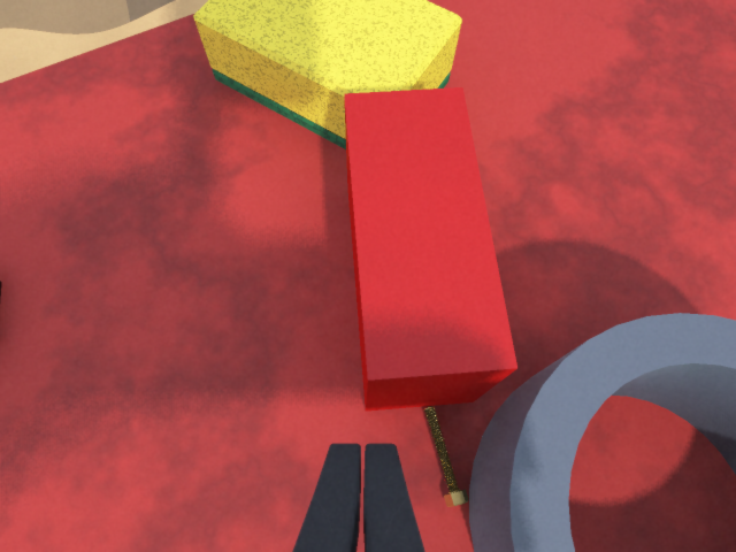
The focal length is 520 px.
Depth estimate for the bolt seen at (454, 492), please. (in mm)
About 158 mm

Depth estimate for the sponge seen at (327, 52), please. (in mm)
About 188 mm

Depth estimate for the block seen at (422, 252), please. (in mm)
About 136 mm

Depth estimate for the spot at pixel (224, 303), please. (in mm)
About 186 mm

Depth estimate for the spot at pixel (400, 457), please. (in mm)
About 167 mm

